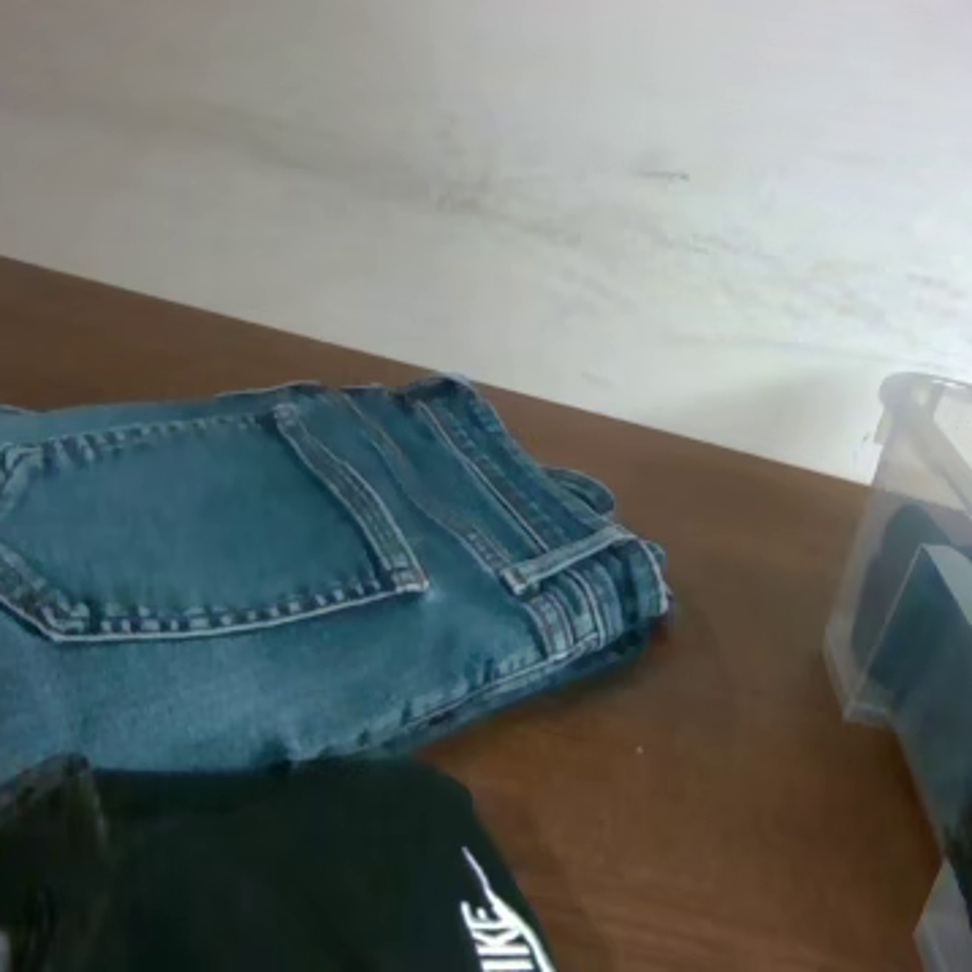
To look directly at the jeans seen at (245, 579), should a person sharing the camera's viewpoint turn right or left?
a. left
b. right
a
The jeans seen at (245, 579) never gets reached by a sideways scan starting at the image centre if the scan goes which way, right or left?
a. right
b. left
a
